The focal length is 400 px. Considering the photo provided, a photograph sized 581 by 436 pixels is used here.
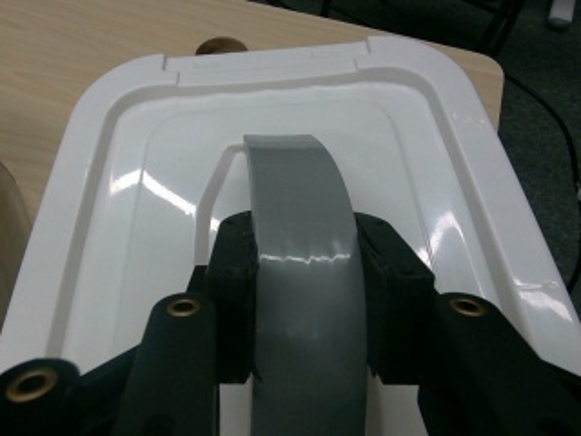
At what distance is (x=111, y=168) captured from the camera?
7.68 inches

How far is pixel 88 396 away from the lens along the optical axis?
0.060 metres

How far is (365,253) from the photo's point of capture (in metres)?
0.085

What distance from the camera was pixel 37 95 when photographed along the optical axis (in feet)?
1.094

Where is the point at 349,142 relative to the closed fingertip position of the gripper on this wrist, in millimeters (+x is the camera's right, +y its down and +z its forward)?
(28, -45, 90)

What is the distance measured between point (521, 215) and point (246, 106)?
14.1cm

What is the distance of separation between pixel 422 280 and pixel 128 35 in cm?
39.9

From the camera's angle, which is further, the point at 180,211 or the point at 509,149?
the point at 509,149

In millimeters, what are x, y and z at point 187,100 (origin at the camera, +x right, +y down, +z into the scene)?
(-57, -65, 216)

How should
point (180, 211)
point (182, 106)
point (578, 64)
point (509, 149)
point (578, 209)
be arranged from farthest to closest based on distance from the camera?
point (578, 64) > point (509, 149) > point (578, 209) > point (182, 106) > point (180, 211)

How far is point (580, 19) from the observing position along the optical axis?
1.421 m

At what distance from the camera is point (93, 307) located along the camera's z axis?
16.2 cm

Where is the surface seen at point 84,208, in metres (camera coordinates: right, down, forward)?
(-0.096, -0.005, 0.177)

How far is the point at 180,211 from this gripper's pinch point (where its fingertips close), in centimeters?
9.1

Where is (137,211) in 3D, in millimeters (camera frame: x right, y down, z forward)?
(-74, -3, 185)

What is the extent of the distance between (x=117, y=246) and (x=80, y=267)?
0.058 ft

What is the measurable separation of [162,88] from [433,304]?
0.627 feet

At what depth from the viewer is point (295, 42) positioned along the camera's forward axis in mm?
376

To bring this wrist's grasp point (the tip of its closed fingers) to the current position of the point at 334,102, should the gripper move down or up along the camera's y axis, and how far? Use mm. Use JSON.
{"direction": "up", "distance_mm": 69}

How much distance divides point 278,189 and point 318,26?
344 millimetres

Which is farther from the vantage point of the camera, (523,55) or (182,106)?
(523,55)

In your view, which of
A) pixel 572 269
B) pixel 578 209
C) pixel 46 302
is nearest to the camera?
pixel 46 302

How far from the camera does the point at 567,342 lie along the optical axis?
0.125 metres

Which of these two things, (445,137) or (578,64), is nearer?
(445,137)

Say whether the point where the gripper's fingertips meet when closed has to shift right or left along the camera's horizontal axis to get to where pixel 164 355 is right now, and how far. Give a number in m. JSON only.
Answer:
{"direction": "left", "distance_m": 0.020}

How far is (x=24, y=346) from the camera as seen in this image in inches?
5.32

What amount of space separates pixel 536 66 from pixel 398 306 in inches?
59.98
